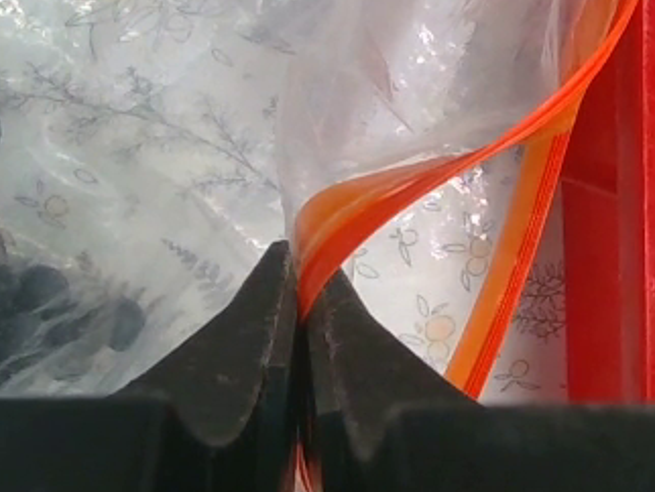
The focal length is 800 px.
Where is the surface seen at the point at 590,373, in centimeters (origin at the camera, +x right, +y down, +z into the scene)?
(10.1, 4.8, 31.3)

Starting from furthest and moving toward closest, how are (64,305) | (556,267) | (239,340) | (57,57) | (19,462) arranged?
(556,267) → (64,305) → (57,57) → (239,340) → (19,462)

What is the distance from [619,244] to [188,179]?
0.15 m

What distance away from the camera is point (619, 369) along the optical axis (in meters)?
0.28

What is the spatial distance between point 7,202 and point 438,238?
0.16 metres

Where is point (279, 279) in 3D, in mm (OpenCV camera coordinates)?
(-7, 5, 121)

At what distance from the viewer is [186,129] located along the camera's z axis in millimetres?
277

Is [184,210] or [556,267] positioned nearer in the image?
[184,210]

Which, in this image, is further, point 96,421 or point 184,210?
point 184,210

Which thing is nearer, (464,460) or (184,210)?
(464,460)

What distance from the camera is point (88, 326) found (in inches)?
11.19

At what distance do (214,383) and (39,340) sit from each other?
216 mm

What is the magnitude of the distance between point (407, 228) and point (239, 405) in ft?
0.78

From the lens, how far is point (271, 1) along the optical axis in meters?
0.27

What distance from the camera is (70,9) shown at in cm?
25.5

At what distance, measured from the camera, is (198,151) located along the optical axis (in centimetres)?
28.0

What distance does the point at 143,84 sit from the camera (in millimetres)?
268

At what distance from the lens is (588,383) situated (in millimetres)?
318

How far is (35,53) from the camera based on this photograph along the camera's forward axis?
25.6 cm

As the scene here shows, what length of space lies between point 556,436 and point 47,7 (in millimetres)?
257

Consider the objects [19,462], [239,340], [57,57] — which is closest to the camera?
[19,462]

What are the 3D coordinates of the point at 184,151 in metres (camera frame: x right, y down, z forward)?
(-0.051, -0.033, 0.279)

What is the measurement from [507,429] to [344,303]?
78 mm
